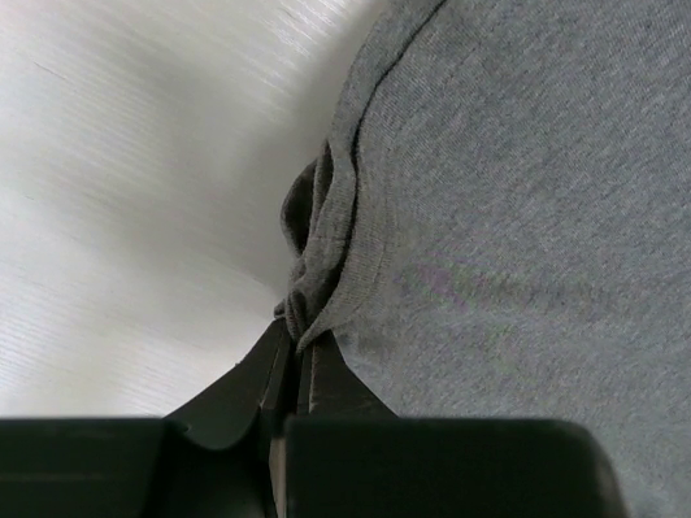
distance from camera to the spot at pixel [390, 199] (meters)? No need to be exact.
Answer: 0.15 meters
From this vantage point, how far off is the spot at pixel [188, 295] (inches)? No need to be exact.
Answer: 7 inches
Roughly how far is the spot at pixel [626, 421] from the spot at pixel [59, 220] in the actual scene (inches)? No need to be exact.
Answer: 9 inches
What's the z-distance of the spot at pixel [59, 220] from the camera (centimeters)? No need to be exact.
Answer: 16 centimeters
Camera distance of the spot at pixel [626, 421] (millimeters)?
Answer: 217 millimeters
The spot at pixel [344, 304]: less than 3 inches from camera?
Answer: no
